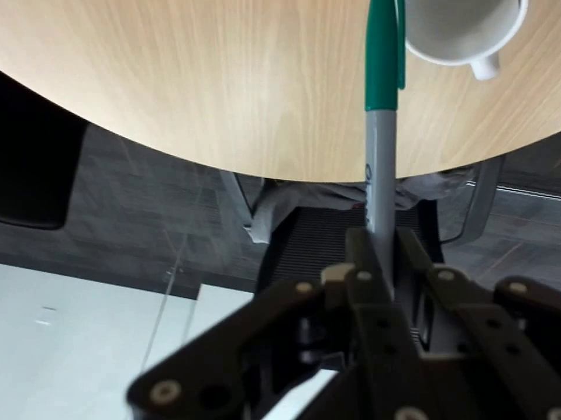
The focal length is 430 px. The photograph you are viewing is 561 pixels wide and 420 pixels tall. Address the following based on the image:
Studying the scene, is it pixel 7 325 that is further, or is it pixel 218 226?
pixel 7 325

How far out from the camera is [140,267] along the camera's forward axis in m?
3.325

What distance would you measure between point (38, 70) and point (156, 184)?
1706 millimetres

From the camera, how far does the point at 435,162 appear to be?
590 mm

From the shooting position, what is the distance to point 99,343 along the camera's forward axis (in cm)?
325.8

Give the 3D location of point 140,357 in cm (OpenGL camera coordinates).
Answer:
(-101.2, -107.2, -317.1)

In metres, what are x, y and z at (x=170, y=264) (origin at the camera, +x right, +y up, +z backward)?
(-0.800, -0.398, -3.177)

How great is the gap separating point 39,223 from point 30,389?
2.806 meters

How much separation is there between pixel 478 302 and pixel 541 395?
41 millimetres

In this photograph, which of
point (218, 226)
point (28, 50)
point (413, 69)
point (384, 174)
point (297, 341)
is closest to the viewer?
point (297, 341)

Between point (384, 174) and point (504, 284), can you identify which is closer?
point (504, 284)

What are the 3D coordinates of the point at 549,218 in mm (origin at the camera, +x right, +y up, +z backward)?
(1254, -38, -1944)

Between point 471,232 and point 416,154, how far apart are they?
43.0 cm

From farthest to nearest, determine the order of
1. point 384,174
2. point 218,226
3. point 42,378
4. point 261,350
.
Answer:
point 42,378 → point 218,226 → point 384,174 → point 261,350

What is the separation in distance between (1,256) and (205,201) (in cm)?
236.3

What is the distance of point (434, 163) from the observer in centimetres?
59.3

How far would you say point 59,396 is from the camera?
309.3 cm

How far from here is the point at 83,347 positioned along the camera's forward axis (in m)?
3.254

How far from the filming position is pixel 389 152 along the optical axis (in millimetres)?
156

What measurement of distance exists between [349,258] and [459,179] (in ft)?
2.836

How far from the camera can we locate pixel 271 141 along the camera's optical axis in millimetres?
608

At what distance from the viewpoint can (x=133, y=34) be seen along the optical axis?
0.490 meters

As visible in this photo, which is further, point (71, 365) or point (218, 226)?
point (71, 365)
